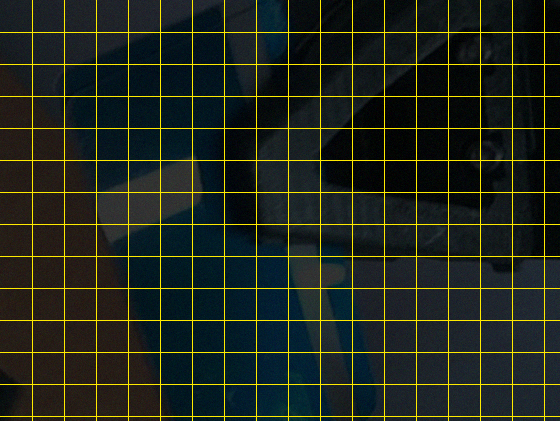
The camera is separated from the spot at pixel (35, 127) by 0.65 m.
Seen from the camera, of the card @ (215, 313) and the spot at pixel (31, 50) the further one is the spot at pixel (31, 50).
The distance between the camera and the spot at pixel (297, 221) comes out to 0.12 m.
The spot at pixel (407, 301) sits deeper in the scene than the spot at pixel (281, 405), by 0.60 m.
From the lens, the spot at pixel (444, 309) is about 0.73 m away.
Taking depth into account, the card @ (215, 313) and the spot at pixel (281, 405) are 0.02 m apart.
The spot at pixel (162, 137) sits 0.11 m from the camera.
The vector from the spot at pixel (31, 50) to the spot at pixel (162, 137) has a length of 0.65 m.
